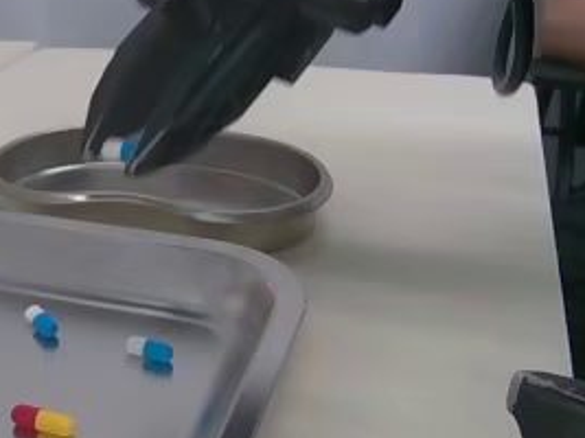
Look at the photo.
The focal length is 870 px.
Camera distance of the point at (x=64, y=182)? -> roughly 0.463 m
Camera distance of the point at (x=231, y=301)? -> roughly 0.344 m
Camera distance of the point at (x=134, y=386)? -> roughly 0.300 m
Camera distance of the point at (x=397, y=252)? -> roughly 0.415 m
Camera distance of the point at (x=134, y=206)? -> roughly 0.398 m
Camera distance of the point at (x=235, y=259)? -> roughly 0.350 m
